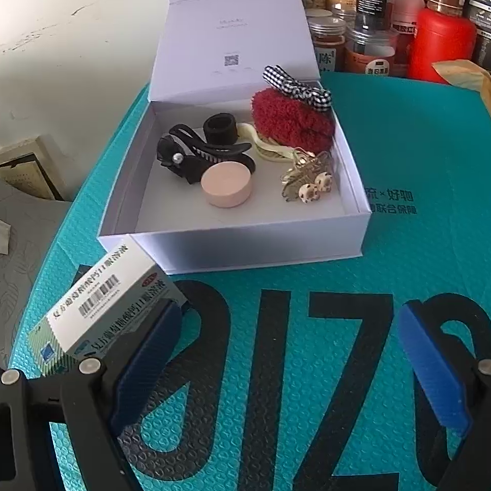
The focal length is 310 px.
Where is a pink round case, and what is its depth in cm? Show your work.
Pixel: (227, 188)
Endpoints: (202, 190), (251, 180)
Size in pixels = √((251 - 202)² + (190 - 180)²) = 50 px
Physical size ≈ 5.0 cm
Depth = focal length · physical size / size in pixels = 310 · 5.0 / 50 = 31.0 cm
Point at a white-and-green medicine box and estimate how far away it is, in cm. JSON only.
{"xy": [102, 302], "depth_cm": 17.2}
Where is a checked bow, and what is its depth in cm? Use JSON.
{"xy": [298, 90], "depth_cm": 33.4}
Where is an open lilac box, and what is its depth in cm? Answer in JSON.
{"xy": [239, 236], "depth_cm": 24.0}
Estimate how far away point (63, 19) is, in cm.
43.2
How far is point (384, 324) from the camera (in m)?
0.238
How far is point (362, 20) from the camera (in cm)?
41.0
